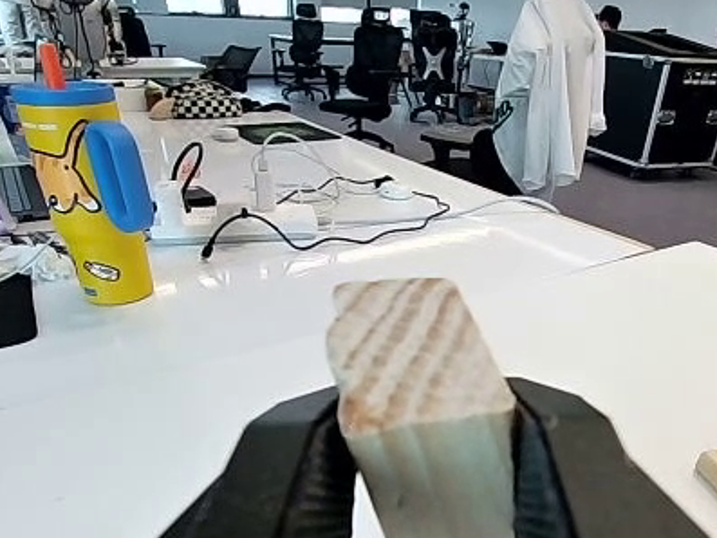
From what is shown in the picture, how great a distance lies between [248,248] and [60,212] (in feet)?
0.804

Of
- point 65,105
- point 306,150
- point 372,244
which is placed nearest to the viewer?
point 65,105

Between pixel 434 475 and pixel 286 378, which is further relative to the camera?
pixel 286 378

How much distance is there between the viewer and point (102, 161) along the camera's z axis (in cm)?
55.5

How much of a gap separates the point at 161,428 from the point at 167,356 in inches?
4.46

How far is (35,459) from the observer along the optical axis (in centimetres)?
39.0

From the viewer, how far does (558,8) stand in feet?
6.288

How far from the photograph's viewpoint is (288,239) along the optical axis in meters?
0.770

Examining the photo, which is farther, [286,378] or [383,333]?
[286,378]

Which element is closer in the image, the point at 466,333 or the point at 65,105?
the point at 466,333

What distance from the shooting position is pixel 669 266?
2.268 ft

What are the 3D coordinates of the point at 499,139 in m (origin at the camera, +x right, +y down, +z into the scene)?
(0.522, -0.468, 2.066)

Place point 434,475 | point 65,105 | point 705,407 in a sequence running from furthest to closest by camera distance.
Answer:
point 65,105
point 705,407
point 434,475

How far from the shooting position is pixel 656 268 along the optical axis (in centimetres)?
68.5

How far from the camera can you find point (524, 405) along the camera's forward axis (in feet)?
0.249

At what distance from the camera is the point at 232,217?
715 mm

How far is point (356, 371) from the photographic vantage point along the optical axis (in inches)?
3.38

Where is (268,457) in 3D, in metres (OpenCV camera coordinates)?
(-0.012, 0.024, 0.069)

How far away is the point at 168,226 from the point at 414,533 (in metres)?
0.764

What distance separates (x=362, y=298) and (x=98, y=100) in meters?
0.538

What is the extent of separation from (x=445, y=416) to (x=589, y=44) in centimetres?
222.5

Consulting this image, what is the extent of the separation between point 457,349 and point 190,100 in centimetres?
181.3

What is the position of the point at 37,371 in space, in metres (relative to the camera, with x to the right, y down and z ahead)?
(-0.277, 0.091, 0.504)
